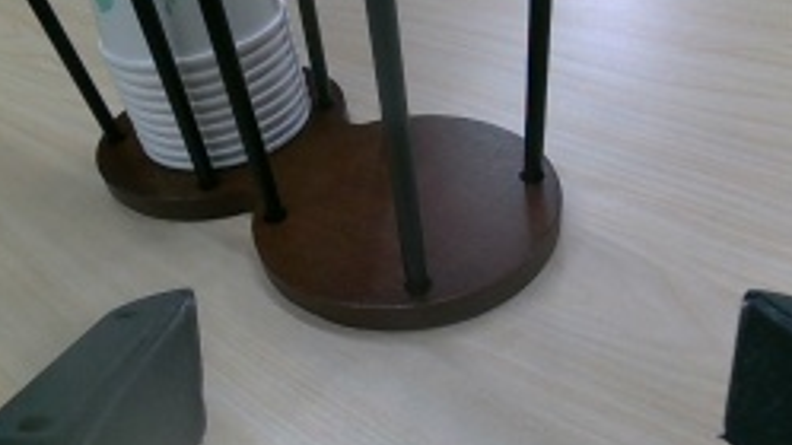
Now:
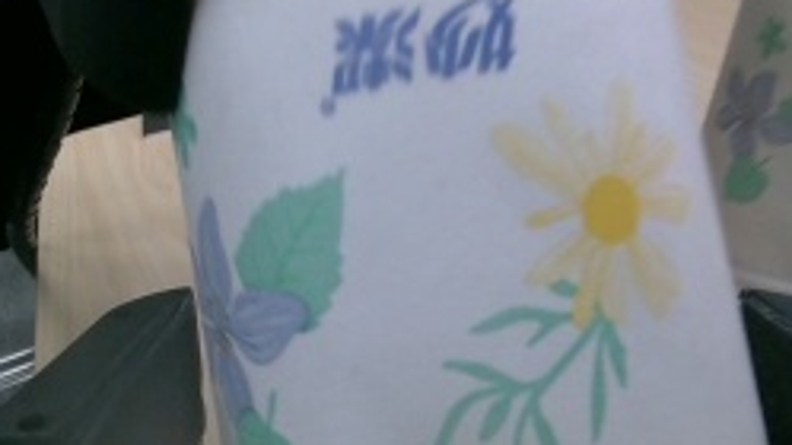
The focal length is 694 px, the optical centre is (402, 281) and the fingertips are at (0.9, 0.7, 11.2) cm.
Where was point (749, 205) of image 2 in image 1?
[110, 10]
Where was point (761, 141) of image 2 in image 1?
out of view
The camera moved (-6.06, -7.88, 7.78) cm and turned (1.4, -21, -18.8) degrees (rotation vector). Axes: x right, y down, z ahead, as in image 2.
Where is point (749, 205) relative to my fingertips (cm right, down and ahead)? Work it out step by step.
Match in image 1: (110, 10)
Lens distortion: small
With the camera's turn undone = (110, 10) rotated by (-1.4, 21, 18.8) degrees = (468, 10)
Shift in x = 468 - 749 = -281 px
Pixels from centre = 468 - 402 = 66 px
Depth = (focal length * move right - pixels from centre * move ahead) / shift = (694 * (-6.06) - 66 * 7.78) / (-281) = (-4205.64 - 513.48) / (-281) = -4719.12 / (-281) = 16.8 cm
Right of the camera = (x - centre x) * depth / focal length = (749 - 402) * 16.8 / 694 = 8.4 cm
Down from the camera = (y - centre y) * depth / focal length = (205 - 281) * 16.8 / 694 = -1.8 cm
From the fingertips = (right, down, depth) - fingertips = (8.4, -1.8, 16.8) - (0.9, 0.7, 11.2) = (7.5, -2.5, 5.6) cm
If I closed now, would that point be between the fingertips? no
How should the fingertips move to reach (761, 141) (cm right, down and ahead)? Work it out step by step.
Match in image 1: out of view, so can't triangulate
Estimated depth ≈ 16.0 cm
Right of the camera = (x - centre x) * depth / focal length = (761 - 402) * 16.0 / 694 = 8.3 cm
Down from the camera = (y - centre y) * depth / focal length = (141 - 281) * 16.0 / 694 = -3.2 cm
From the fingertips = (right, down, depth) - fingertips = (8.3, -3.2, 16.0) - (0.9, 0.7, 11.2) = (7.4, -3.9, 4.8) cm
If I closed now, would that point be between the fingertips? no
